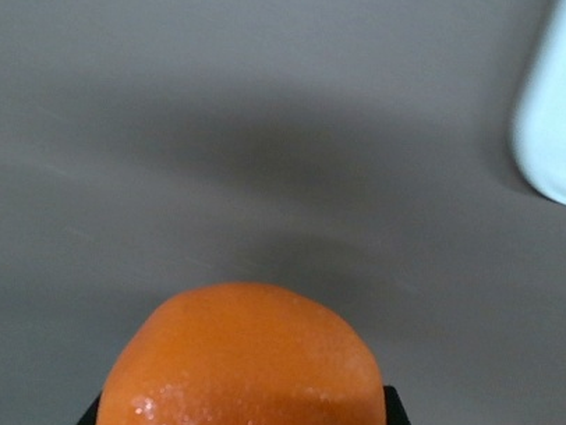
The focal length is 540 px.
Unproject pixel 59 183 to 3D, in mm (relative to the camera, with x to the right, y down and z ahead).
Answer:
(-100, -13, 241)

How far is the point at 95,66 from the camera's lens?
224 mm

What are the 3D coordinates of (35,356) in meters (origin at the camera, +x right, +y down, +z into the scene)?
(-0.124, 0.072, 0.270)

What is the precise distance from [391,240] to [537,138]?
7.8 centimetres

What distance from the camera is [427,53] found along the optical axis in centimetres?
22.5

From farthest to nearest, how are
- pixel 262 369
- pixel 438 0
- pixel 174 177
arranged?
pixel 174 177, pixel 438 0, pixel 262 369

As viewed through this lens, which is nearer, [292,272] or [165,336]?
[165,336]

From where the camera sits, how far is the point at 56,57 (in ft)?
0.730

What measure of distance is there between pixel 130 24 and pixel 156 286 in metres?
0.119

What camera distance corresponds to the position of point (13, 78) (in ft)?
0.738

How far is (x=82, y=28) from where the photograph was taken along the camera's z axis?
8.62 inches

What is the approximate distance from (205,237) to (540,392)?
192mm

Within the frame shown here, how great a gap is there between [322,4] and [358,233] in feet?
0.333

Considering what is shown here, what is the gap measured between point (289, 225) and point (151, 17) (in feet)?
0.350

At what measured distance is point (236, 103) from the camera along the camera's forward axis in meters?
0.230

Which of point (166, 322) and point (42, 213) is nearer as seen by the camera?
point (166, 322)

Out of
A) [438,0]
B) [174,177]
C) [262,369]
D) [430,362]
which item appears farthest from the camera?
[430,362]

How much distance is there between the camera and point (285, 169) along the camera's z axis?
24.0 centimetres

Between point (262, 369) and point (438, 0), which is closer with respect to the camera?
point (262, 369)

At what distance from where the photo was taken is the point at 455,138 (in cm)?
23.7

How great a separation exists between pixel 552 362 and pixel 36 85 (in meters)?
0.279

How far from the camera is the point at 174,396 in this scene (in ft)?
0.350

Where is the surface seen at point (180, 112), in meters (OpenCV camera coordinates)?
(-0.044, -0.043, 0.231)
